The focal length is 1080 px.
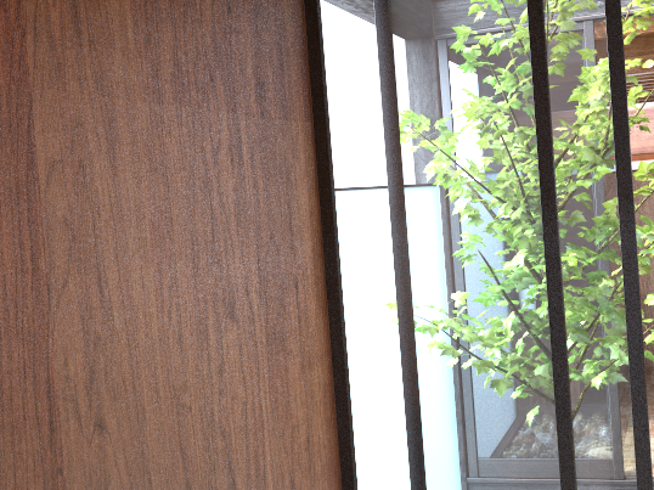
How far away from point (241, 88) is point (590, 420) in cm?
152

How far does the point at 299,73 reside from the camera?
3.50 meters

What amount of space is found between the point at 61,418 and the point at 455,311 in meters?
1.74

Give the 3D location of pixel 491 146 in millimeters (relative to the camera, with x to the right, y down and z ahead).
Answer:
(520, -312, 3439)

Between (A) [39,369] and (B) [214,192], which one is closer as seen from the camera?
(A) [39,369]

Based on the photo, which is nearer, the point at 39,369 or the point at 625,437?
the point at 39,369

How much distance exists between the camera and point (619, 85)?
3.34 m

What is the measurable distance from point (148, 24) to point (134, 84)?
175 millimetres

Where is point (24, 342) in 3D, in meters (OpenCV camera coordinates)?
(-0.55, 0.18, 1.94)

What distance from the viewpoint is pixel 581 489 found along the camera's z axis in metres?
3.47

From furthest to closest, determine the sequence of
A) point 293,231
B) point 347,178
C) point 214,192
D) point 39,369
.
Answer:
point 347,178 > point 293,231 > point 214,192 > point 39,369

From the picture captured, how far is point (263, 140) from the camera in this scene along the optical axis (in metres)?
3.15

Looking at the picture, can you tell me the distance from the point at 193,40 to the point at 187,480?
109cm

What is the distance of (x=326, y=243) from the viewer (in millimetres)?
3609

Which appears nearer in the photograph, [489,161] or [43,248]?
[43,248]

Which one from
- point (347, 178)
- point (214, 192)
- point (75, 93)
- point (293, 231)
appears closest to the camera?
point (75, 93)

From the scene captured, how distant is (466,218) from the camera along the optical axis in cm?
348

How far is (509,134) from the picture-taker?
3.42 m

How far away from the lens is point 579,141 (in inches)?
134

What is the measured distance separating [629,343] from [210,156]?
57.9 inches

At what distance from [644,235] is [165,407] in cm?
245

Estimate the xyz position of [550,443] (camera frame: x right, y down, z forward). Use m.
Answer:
(0.70, 0.63, 3.44)

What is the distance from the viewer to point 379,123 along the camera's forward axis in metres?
3.55
